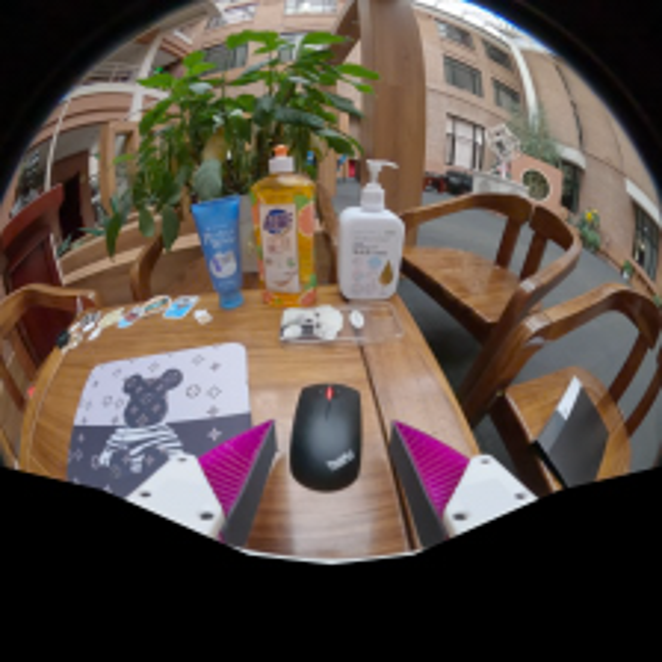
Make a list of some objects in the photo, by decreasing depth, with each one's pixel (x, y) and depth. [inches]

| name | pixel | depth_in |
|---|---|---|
| wooden chair | [196, 279] | 32.3 |
| wooden chair | [483, 297] | 28.5 |
| sticker | [155, 305] | 14.9 |
| sticker | [178, 308] | 14.5 |
| sticker | [131, 317] | 13.8 |
| clear plastic case | [356, 320] | 12.6 |
| white pump bottle | [370, 234] | 12.3 |
| blue tube | [217, 223] | 11.6 |
| orange dish soap bottle | [282, 202] | 10.8 |
| bear mouse pad | [134, 415] | 8.1 |
| black computer mouse | [326, 421] | 7.7 |

